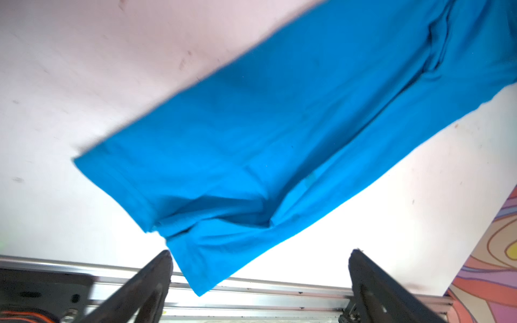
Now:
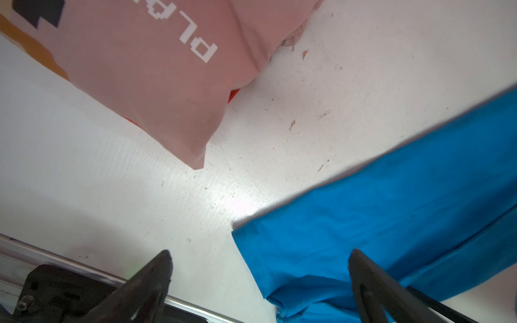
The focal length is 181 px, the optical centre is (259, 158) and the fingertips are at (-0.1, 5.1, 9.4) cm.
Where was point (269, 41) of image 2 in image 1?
out of view
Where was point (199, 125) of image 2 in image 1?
out of view
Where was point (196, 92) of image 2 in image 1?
out of view
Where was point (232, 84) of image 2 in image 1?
out of view
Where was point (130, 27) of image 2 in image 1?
out of view
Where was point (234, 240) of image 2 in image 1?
[85, 171]
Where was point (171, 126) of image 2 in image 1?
out of view
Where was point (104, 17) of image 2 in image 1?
out of view
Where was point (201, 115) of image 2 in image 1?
out of view
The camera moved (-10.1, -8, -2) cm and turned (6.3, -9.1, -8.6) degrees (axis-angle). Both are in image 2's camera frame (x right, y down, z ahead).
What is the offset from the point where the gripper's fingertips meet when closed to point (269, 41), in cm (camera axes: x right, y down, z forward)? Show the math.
In image 1: out of view, so can't triangulate
Depth by eye ≈ 13.1 cm
Right of the camera ≈ 0.7 cm
Down from the camera ≈ -7.9 cm
Offset = (right, down, depth) - fingertips = (0.7, -7.9, 13.1) - (-0.1, 5.1, 9.4) = (0.8, -13.0, 3.7) cm
If I closed now, would that point be between the fingertips? no
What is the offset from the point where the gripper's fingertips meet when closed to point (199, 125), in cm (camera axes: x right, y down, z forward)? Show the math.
In image 1: out of view, so can't triangulate
Depth by eye ≈ 11.8 cm
Right of the camera ≈ -3.9 cm
Down from the camera ≈ -2.0 cm
Offset = (right, down, depth) - fingertips = (-3.9, -2.0, 11.8) - (-0.1, 5.1, 9.4) = (-3.8, -7.1, 2.4) cm
If I closed now, would that point be between the fingertips? no
